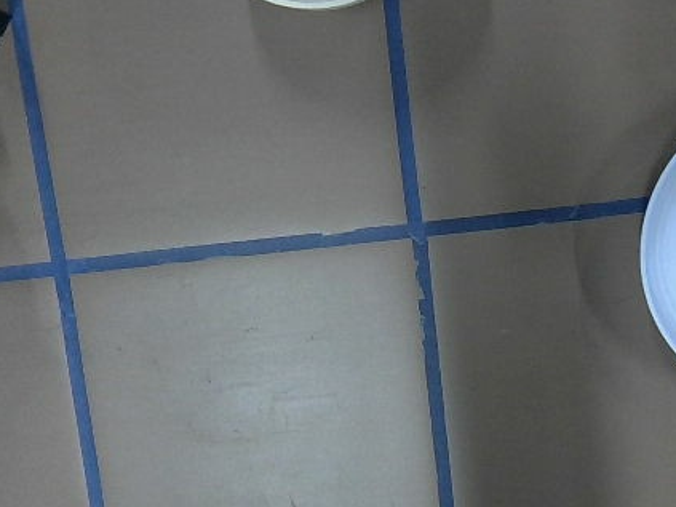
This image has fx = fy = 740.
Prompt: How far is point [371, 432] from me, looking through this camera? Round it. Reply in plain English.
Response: I'd estimate 50 cm.

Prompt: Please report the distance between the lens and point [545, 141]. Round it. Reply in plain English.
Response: It's about 47 cm away.

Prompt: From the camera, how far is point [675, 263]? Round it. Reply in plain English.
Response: 47 cm.

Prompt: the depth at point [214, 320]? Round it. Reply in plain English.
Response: Maybe 50 cm.

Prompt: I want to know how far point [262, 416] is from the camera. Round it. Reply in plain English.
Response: I'd estimate 51 cm.

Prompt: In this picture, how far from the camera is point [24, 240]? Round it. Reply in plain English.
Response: It's roughly 51 cm from the lens.

